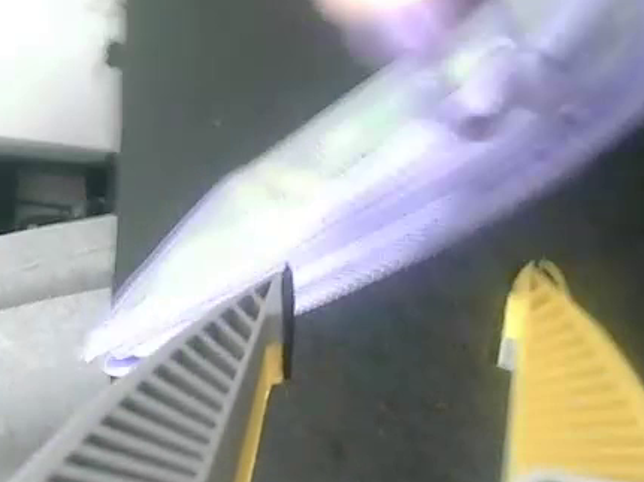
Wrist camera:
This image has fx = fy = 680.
Query: Find which of the spot at pixel (x=444, y=475) and the spot at pixel (x=27, y=33) lies farther from the camera.
Result: The spot at pixel (x=27, y=33)
Query: How far are the spot at pixel (x=27, y=33) and the spot at pixel (x=392, y=323) from each other in meters?
Result: 1.162 metres
Query: Work out how far the spot at pixel (x=417, y=318) is from the camera's viewpoint. Measure in meters.
Result: 0.284 metres
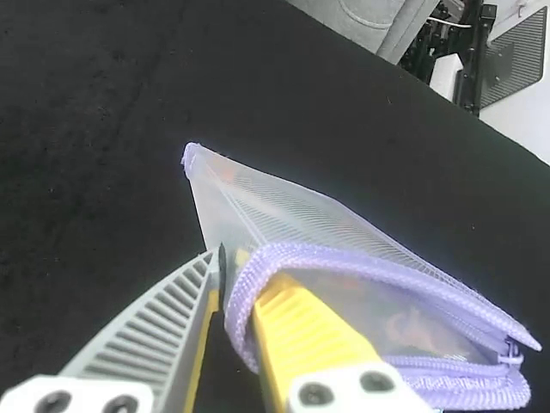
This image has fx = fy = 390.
Query: Find which of the spot at pixel (x=13, y=47) and the spot at pixel (x=276, y=288) lies farther from the camera.
Result: The spot at pixel (x=13, y=47)
Query: How far are the spot at pixel (x=62, y=343) and the spot at pixel (x=13, y=47) from each other in meters?
Result: 0.208 metres
Query: Work out how far the spot at pixel (x=78, y=309) is from the camera's viewpoint. Measure in meters.
Result: 0.253 metres
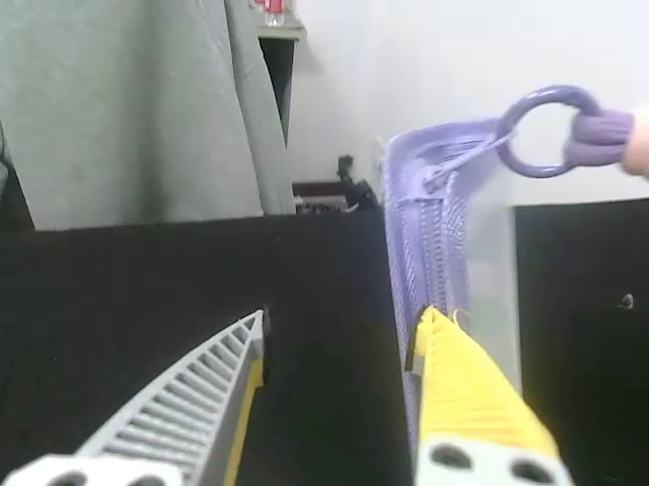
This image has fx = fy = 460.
Query: Find which of the spot at pixel (x=380, y=296) and the grey curtain at (x=123, y=101) lies farther from the camera.
Result: The grey curtain at (x=123, y=101)
Query: How far are the spot at pixel (x=165, y=175) and the grey curtain at (x=123, y=101) from each other in meters?
Result: 0.118 metres
Query: Work out how far the spot at pixel (x=101, y=448) is from the camera's viewpoint. Measure in meters.
Result: 0.078 metres
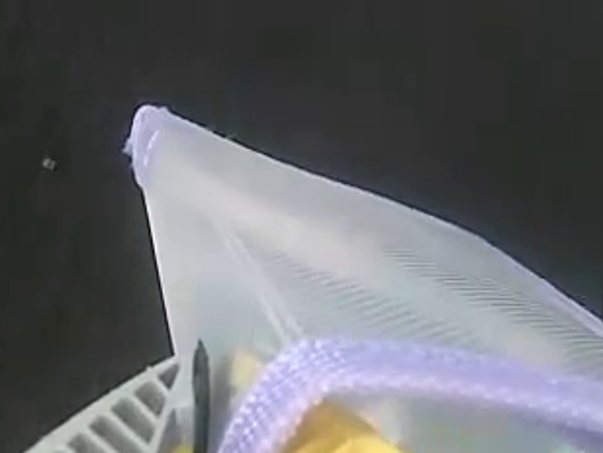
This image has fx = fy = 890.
Query: Find which of the spot at pixel (x=49, y=77) and the pouch at (x=476, y=367) lies farther from the camera.
Result: The spot at pixel (x=49, y=77)
Query: How far are the spot at pixel (x=576, y=410) and the pouch at (x=476, y=367) from each other in meters?
Result: 0.018 metres
Query: Work out how far the spot at pixel (x=510, y=167) is from the camera's viewpoint. Measure in meters.
Result: 0.349 metres
